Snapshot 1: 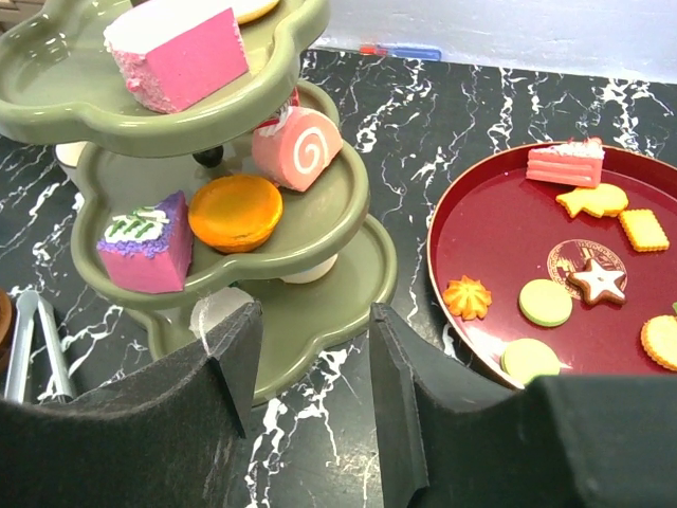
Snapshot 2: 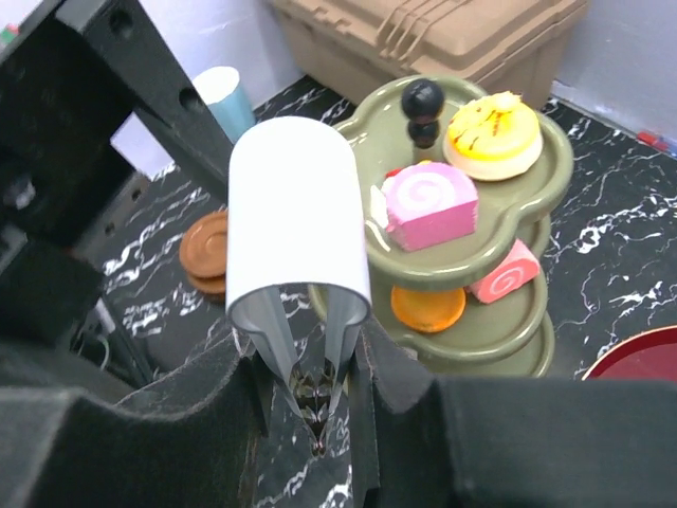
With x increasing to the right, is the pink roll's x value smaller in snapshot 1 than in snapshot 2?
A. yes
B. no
A
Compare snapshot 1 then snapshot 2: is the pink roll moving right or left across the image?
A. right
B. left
A
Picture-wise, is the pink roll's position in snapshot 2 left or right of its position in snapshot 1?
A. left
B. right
B
